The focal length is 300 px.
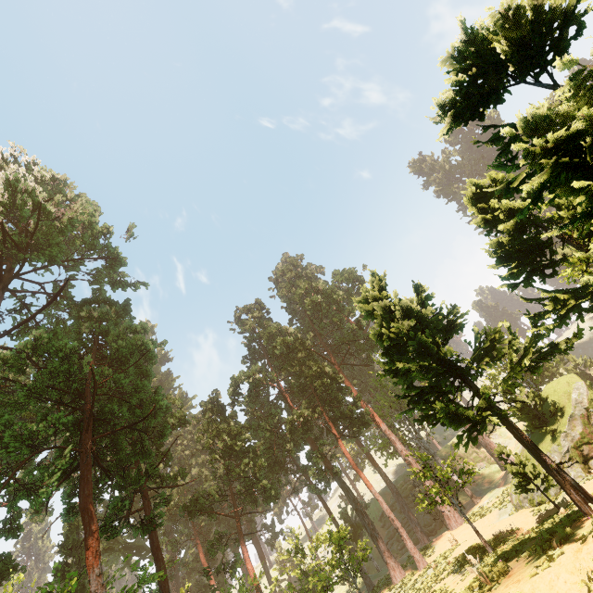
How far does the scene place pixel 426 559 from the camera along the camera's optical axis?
2389 cm

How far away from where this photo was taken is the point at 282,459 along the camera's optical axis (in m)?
35.0

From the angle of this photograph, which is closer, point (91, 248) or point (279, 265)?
point (91, 248)

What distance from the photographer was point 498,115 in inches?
2879

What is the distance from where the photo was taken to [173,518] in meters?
43.6

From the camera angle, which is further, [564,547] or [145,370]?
[145,370]

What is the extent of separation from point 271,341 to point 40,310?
27.0 m

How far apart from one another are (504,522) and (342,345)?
88.3ft

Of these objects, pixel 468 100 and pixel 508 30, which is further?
pixel 468 100

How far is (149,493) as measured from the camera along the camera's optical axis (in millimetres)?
48250

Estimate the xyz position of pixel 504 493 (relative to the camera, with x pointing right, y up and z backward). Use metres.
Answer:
(18.95, -17.94, -27.02)

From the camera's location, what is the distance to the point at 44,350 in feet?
60.5

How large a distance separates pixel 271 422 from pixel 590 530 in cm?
2933

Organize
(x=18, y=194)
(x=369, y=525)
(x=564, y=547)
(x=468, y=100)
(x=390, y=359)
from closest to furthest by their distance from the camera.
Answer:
(x=468, y=100)
(x=564, y=547)
(x=390, y=359)
(x=18, y=194)
(x=369, y=525)

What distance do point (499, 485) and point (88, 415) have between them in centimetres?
4866

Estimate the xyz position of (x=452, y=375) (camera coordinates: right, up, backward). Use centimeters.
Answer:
(601, -305, -1141)

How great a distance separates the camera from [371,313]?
14.7 metres

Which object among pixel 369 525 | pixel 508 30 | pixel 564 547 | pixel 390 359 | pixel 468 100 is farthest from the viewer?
pixel 369 525

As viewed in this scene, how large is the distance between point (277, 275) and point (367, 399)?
89.5ft

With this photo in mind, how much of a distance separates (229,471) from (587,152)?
3376 centimetres

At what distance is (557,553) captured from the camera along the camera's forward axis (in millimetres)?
7105

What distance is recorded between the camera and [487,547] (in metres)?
15.3

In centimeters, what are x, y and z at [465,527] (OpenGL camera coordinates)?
(1414, -1933, -2480)
